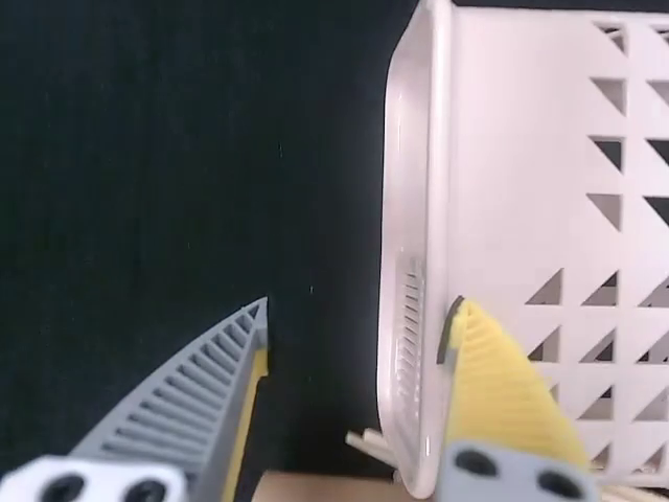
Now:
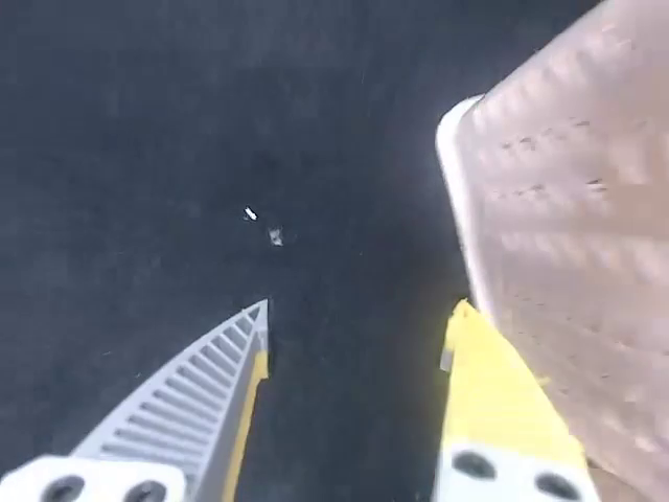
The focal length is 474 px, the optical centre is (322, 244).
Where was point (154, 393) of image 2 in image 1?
on the gripper
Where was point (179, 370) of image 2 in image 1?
on the gripper
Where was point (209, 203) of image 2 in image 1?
out of view
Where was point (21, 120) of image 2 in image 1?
out of view
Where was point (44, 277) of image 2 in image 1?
out of view
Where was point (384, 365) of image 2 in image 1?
hidden
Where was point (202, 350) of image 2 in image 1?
on the gripper
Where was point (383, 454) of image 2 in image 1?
out of view
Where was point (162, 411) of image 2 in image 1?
on the gripper
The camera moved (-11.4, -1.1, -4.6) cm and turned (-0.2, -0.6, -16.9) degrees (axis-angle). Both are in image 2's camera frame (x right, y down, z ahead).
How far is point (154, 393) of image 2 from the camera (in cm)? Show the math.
Same point in image 1: it moves with the camera, so can't triangulate
Depth ≈ 9.1 cm
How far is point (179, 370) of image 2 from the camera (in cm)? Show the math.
Same point in image 1: it moves with the camera, so can't triangulate
Depth ≈ 9.8 cm
